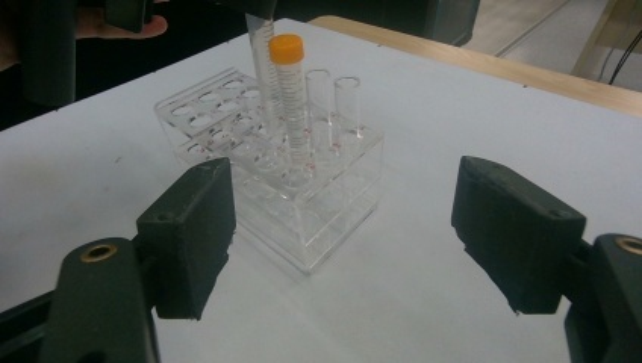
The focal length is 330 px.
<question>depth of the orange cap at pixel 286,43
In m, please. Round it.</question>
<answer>0.20</answer>
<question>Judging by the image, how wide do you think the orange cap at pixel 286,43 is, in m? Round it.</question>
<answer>0.02</answer>
